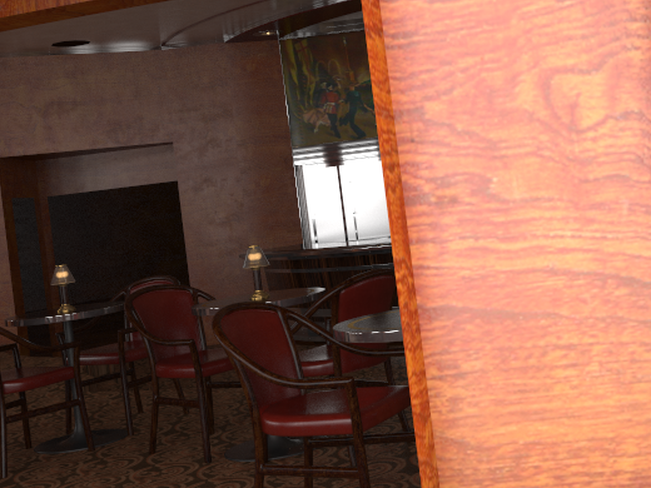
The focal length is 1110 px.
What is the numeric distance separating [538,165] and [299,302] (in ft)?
11.7

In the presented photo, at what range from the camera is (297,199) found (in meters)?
13.5

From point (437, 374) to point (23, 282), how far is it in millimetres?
23613

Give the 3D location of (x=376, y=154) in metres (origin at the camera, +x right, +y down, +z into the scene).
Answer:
(0.62, -1.09, 13.50)

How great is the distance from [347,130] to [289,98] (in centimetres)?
81

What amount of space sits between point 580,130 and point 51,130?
11746mm

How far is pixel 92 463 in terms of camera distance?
5.65 m

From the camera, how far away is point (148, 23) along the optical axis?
1167 centimetres

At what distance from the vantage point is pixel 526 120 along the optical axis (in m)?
1.63

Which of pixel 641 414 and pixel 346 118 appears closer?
pixel 641 414

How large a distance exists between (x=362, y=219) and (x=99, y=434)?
25.5ft

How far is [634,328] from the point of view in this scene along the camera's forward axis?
5.30 ft

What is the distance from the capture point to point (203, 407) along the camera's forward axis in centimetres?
530

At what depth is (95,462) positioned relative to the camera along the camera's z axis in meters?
5.67

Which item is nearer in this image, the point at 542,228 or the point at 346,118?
the point at 542,228

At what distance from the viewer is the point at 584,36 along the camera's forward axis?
160cm

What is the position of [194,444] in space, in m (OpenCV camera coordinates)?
(-0.65, 1.01, 5.75)

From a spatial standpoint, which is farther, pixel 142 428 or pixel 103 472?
pixel 142 428

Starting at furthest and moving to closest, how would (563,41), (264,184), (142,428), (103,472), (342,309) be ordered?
1. (264,184)
2. (142,428)
3. (103,472)
4. (342,309)
5. (563,41)

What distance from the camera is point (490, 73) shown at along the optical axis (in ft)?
5.35

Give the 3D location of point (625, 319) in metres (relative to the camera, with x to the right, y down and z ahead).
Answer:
(0.44, 0.11, 1.62)

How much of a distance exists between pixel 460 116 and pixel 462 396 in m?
0.42

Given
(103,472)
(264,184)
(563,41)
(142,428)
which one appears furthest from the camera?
(264,184)
